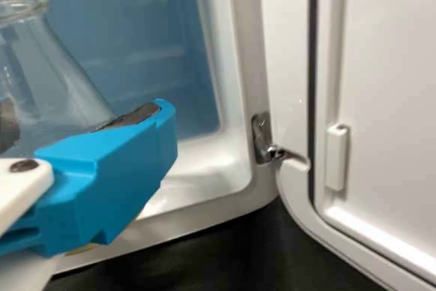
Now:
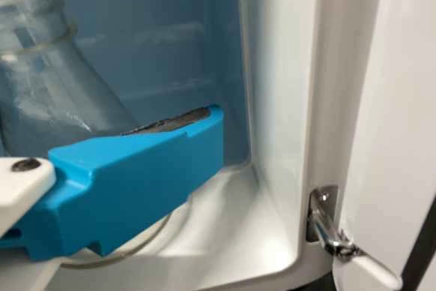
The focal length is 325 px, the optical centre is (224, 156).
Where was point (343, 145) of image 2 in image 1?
[263, 78]
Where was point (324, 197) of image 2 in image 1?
[261, 123]
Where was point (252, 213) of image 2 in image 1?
[223, 160]
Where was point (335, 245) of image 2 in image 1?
[269, 150]
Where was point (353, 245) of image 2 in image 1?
[282, 149]
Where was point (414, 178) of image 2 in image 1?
[296, 81]
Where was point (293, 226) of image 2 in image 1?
[246, 153]
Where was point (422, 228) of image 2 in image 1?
[306, 114]
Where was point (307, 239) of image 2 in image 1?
[257, 161]
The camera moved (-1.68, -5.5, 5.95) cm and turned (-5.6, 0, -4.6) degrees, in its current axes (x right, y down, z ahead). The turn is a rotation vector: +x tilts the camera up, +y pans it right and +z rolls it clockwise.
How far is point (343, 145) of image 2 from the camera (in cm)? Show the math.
Same point in image 1: (263, 78)
Lens distortion: small
Without the rotation = (263, 78) rotated by (5.6, 0, 4.6) degrees = (272, 47)
Disparity in y = 47 - 145 = -98 px
Pixels from centre = 47 - 156 = -109 px
Depth = (focal length * move down - pixels from centre * move ahead) / disparity = (325 * (-5.5) - (-109) * 5.95) / (-98) = (-1787.5 - (-648.55)) / (-98) = -1138.95 / (-98) = 11.6 cm
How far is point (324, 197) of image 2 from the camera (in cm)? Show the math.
Same point in image 1: (261, 123)
Lens distortion: small
Without the rotation = (261, 123) rotated by (5.6, 0, 4.6) degrees = (265, 94)
Disparity in y = 94 - 197 = -103 px
Pixels from centre = 94 - 156 = -62 px
Depth = (focal length * move down - pixels from centre * move ahead) / disparity = (325 * (-5.5) - (-62) * 5.95) / (-103) = (-1787.5 - (-368.9)) / (-103) = -1418.6 / (-103) = 13.8 cm
